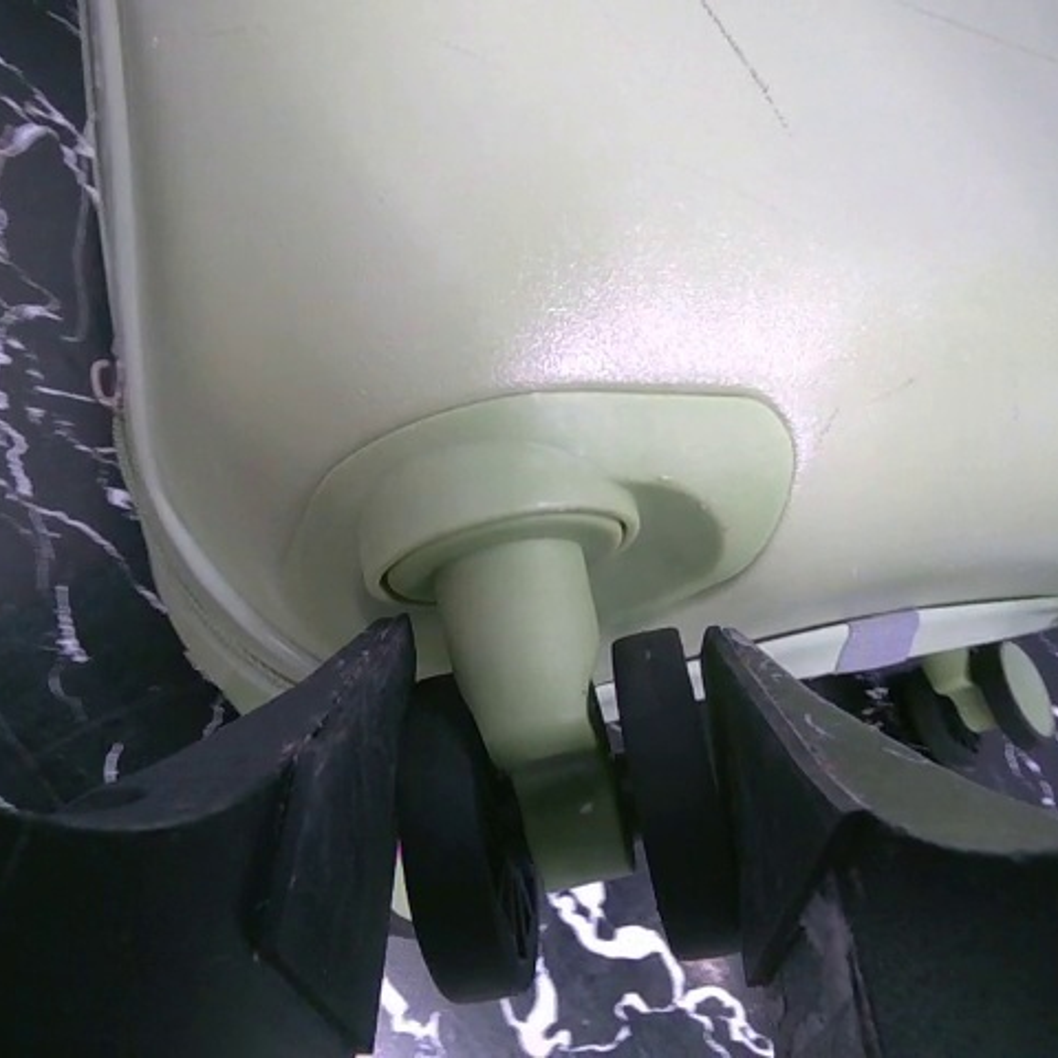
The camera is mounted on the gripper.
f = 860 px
**Question:** If the robot picked up the small wheel at (1012, 688), which horizontal direction would it need to carry it to reach the caster wheel at (470, 871)?
A. left B. right
**Answer:** A. left

**Question:** is the small wheel at (1012, 688) farther from the camera than the caster wheel at (470, 871) or closer? pick one please
A. farther B. closer
**Answer:** A. farther

